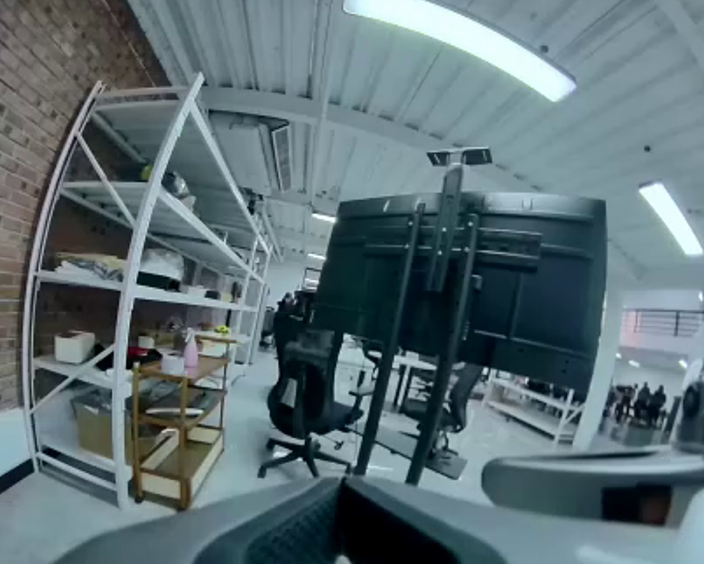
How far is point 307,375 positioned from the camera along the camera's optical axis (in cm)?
136.5

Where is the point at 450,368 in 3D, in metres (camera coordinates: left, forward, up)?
(-0.322, 0.791, -0.267)

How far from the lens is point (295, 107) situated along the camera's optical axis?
6.956 feet

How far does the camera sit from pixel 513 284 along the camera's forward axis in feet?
2.802

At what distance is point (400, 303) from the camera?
933mm

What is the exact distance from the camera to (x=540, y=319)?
0.776 meters

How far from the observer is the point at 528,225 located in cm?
89.9

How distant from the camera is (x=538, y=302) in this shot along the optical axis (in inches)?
31.35

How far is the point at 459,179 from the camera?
3.231 ft

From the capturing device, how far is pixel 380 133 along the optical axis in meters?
2.239
